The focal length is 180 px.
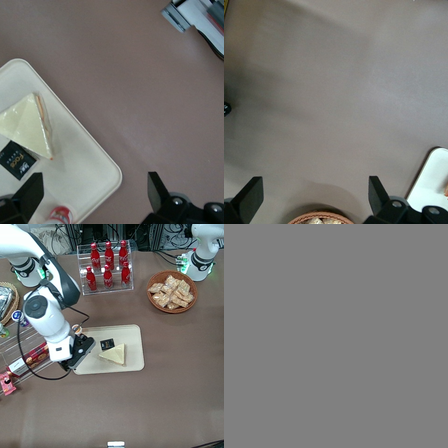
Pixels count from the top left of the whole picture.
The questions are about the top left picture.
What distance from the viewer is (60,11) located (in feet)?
1.46

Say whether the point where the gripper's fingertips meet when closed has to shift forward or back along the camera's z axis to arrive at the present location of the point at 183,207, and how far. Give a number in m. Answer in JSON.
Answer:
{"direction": "back", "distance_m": 0.063}

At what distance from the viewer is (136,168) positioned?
16.05 inches

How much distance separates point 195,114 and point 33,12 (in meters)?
0.47

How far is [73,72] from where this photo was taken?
42.7 centimetres

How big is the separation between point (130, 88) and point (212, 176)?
27.7 cm

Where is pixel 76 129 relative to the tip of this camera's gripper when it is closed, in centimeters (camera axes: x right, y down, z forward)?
(-6.9, -1.4, 25.5)

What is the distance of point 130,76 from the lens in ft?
1.42

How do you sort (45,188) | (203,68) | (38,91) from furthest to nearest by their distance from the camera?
(203,68) → (38,91) → (45,188)

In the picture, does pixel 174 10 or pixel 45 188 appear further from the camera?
pixel 174 10

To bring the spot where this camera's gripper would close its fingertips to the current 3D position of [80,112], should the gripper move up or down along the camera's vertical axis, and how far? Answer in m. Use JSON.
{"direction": "up", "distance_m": 0.052}

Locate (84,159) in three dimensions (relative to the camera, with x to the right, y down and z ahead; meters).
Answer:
(-0.062, 0.107, 0.402)

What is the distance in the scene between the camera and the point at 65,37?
437mm

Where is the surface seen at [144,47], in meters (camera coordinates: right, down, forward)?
(0.079, -0.159, 0.443)

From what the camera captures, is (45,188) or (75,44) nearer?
(45,188)

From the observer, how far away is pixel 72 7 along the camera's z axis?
44.7 cm

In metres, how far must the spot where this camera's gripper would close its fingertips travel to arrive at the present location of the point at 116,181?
0.27

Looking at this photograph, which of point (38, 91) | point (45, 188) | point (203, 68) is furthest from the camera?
point (203, 68)

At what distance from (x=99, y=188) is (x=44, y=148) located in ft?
0.50

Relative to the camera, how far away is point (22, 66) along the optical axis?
1.378 ft

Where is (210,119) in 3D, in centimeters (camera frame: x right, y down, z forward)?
(23.5, 1.8, 43.0)

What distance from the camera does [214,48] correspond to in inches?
17.48

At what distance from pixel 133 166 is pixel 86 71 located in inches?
9.73

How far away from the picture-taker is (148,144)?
416 mm

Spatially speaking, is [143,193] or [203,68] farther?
[203,68]

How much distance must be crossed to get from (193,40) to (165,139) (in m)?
0.26

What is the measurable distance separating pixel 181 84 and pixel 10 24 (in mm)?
445
